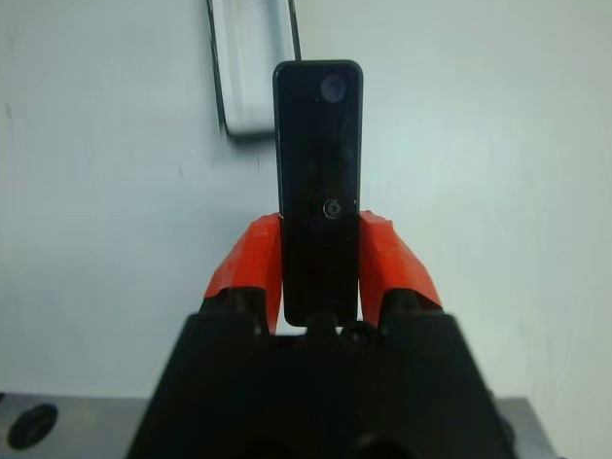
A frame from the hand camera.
Estimate depth: pixel (439,81). Report lengths in millimeters. Digits only.
=> 188
Is it more than 100 millimeters from the camera to pixel (181,250)?
=> yes
Quick check: how far is pixel (248,130) from pixel (469,207), in millimeters? Digits only.
=> 141
I need to know: is pixel (469,207) over 100 millimeters from the camera?
=> yes
